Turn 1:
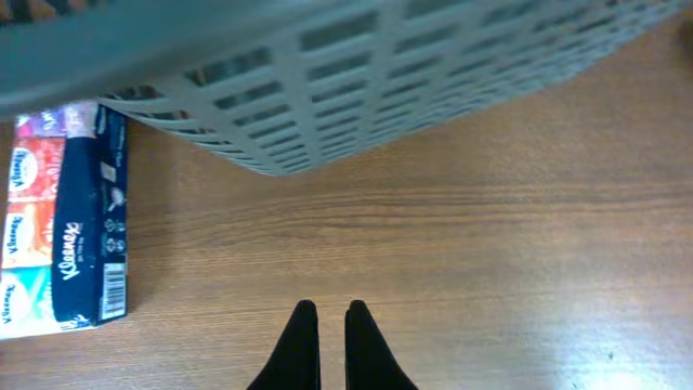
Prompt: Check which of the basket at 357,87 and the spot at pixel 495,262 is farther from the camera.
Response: the spot at pixel 495,262

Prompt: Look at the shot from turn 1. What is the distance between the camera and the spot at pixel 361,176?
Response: 34.6 centimetres

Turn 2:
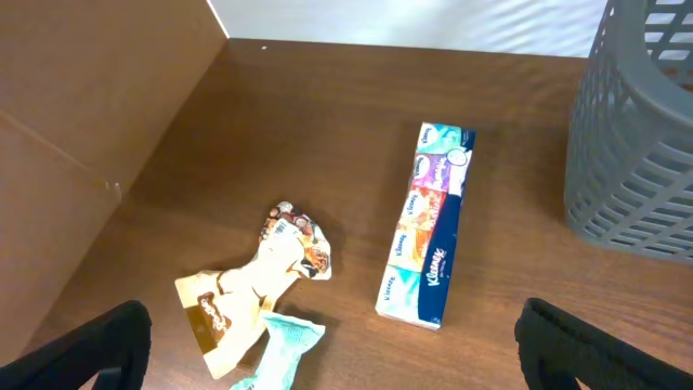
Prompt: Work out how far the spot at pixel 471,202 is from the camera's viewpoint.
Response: 49.0 centimetres

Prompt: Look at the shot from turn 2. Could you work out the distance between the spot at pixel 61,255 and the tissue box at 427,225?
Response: 56.9 centimetres

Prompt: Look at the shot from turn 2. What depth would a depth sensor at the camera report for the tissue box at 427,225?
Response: 42.8 centimetres

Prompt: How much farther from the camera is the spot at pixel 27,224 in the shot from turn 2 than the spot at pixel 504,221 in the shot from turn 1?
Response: 16.6 centimetres

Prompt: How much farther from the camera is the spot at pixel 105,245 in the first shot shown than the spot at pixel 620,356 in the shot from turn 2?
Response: 23.6 centimetres

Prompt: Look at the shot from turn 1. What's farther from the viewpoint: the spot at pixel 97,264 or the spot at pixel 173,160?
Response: the spot at pixel 173,160

